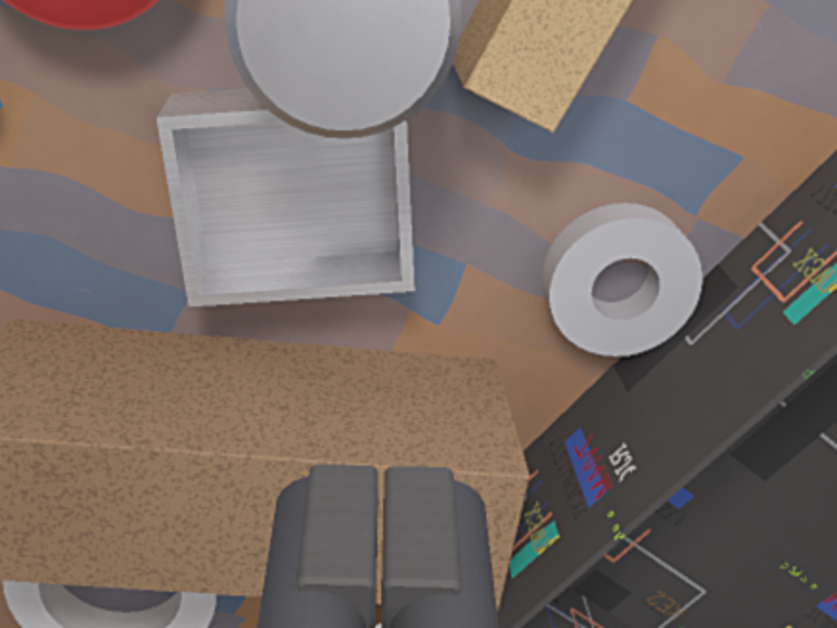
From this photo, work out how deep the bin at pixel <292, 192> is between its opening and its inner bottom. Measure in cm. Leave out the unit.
3.3
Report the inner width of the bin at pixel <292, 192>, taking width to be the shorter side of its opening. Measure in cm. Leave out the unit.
7.4
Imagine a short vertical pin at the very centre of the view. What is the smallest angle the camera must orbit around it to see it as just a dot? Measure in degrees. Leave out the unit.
27
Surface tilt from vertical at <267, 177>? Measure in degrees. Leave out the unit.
90
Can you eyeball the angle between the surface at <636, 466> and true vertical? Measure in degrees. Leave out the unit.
0
